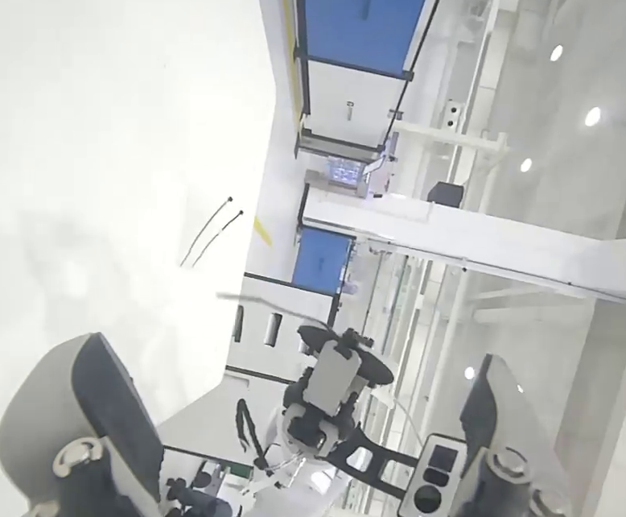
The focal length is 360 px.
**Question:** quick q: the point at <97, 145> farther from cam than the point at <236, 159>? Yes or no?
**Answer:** no

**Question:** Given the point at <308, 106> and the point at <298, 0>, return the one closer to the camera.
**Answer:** The point at <298, 0> is nearer.

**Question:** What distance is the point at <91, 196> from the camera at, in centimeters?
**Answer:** Close to 27 cm.

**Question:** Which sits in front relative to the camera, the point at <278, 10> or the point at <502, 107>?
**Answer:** The point at <278, 10> is in front.

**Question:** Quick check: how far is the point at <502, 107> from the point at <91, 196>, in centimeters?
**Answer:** approx 507 cm

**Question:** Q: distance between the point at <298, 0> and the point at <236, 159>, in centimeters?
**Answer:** The distance is about 178 cm.

